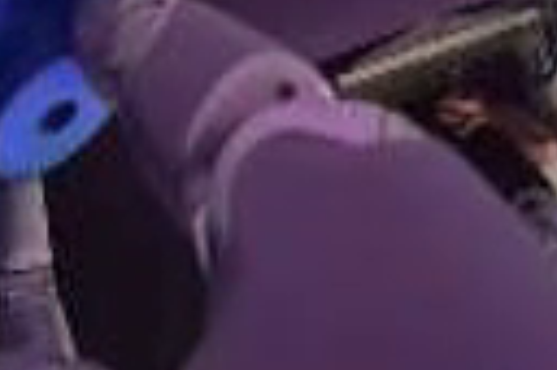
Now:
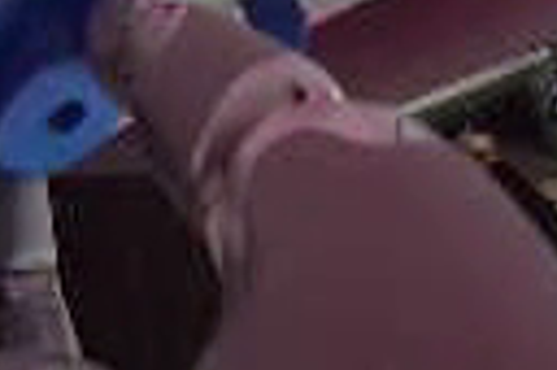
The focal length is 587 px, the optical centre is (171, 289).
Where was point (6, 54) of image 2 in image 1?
moved
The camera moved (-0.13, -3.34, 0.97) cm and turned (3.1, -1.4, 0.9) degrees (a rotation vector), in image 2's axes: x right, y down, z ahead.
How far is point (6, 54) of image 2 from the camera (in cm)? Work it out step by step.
Same point in image 1: it moved, so can't triangulate
Depth ≈ 12.4 cm
